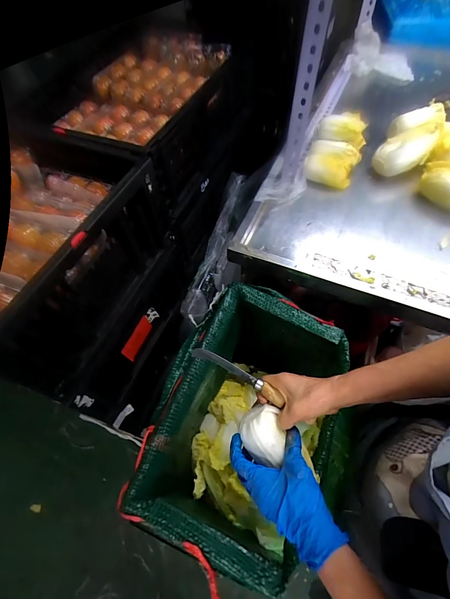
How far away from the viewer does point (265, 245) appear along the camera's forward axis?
0.60m

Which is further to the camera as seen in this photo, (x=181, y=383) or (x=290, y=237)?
(x=290, y=237)

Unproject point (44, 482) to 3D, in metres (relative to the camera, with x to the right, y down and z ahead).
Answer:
(-0.689, 0.702, 1.130)

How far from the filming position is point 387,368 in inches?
14.51

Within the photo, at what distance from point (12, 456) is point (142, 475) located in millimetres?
1144

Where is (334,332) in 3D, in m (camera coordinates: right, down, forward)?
(0.186, 0.056, 0.502)

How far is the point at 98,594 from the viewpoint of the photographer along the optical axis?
95.3 centimetres

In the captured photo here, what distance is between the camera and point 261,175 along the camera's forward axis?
2.694ft

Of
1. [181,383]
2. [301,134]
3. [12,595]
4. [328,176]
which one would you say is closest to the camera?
[181,383]

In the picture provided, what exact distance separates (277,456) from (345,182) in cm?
58.7

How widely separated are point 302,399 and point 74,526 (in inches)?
44.70

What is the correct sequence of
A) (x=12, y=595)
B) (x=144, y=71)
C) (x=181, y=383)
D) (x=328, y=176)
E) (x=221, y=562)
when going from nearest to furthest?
(x=221, y=562), (x=181, y=383), (x=328, y=176), (x=144, y=71), (x=12, y=595)

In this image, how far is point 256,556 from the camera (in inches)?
14.33

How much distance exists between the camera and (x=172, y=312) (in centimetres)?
82.3

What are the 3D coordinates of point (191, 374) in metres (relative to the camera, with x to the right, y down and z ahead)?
(-0.055, 0.121, 0.480)

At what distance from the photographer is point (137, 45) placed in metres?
0.94

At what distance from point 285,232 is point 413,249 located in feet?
0.85

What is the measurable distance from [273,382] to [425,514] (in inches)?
8.18

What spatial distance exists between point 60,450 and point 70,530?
0.926ft

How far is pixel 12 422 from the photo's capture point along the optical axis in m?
1.26

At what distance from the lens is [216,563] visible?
0.36 meters

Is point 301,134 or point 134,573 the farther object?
point 134,573

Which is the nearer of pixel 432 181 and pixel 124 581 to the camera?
pixel 432 181
